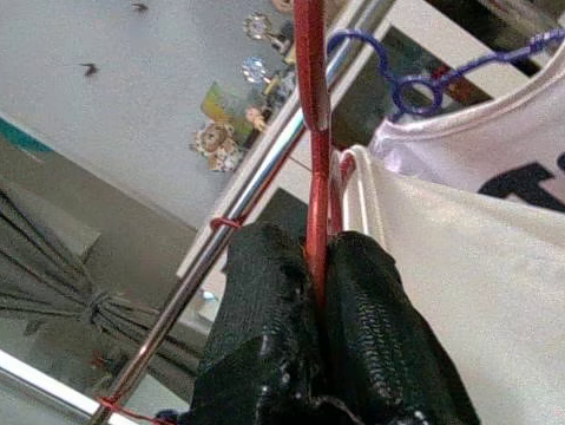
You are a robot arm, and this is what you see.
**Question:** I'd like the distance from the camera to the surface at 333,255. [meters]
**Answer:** About 0.083 meters.

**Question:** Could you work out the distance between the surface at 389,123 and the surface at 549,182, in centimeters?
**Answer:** Straight line: 14.1 centimeters.

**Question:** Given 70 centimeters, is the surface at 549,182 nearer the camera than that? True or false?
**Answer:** True.

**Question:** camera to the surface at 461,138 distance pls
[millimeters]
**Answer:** 398 millimeters or so.

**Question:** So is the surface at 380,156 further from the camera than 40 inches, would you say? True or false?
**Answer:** False.

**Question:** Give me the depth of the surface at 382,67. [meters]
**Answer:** Roughly 0.382 meters from the viewpoint.

